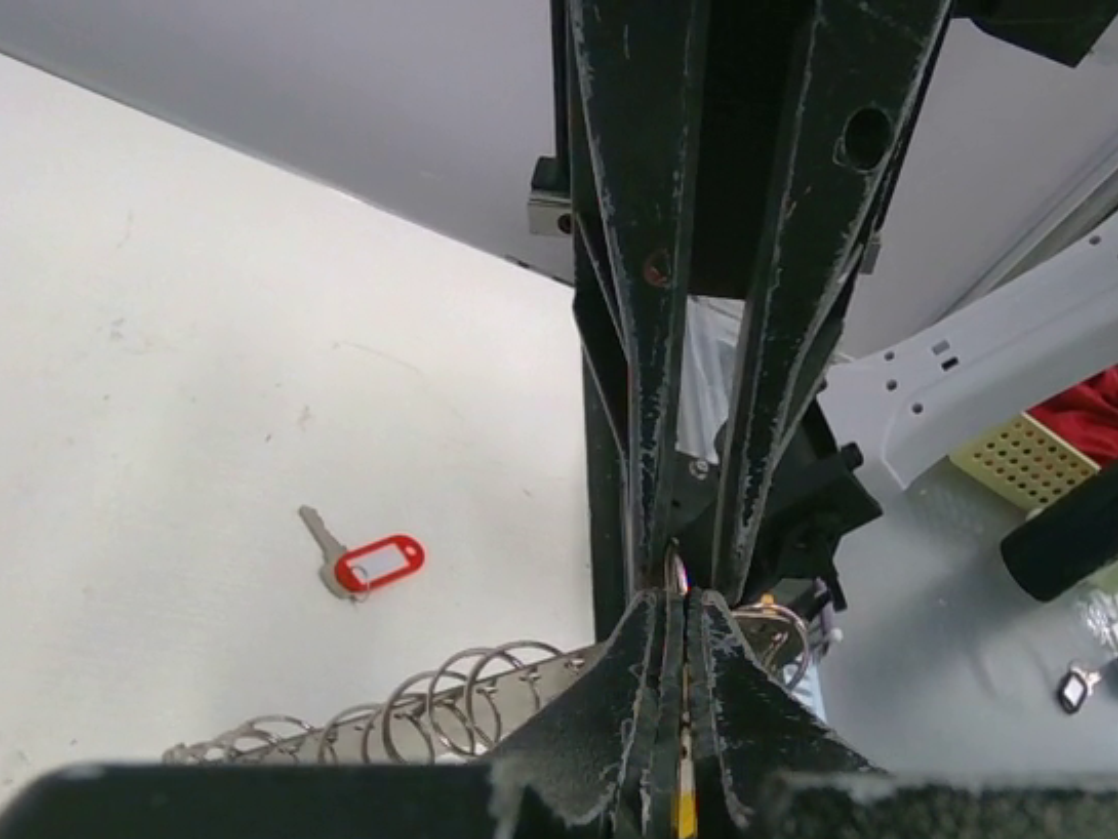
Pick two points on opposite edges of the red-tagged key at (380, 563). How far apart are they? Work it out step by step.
Real span ≈ 4.6 cm
Edge pixels: (336, 578), (424, 549)
Span in the image = √((424 − 336)² + (578 − 549)²) = 93 px
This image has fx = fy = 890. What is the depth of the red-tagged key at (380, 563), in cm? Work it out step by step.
Depth = focal length × real span ÷ span in the image = 890 × 4.6 ÷ 93 = 44.0 cm
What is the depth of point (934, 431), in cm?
46.4
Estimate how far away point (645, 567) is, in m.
0.160
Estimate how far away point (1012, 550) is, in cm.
78.7
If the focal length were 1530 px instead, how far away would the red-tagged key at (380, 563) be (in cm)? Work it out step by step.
Depth = focal length × real span ÷ span in the image = 1530 × 4.6 ÷ 93 = 75.7 cm
